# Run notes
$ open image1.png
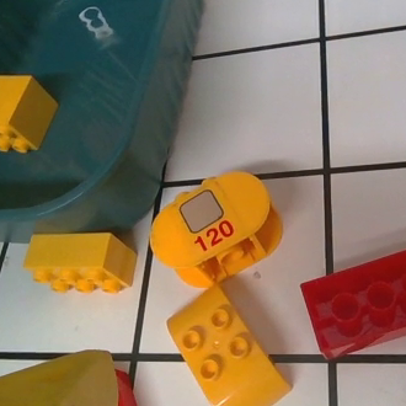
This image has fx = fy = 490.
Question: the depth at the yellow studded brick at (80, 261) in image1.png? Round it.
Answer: About 24 cm

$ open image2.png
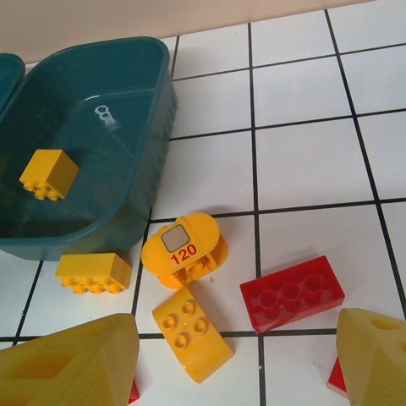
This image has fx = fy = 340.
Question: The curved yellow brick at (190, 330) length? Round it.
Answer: About 6 cm

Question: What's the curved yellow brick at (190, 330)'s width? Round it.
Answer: About 3 cm

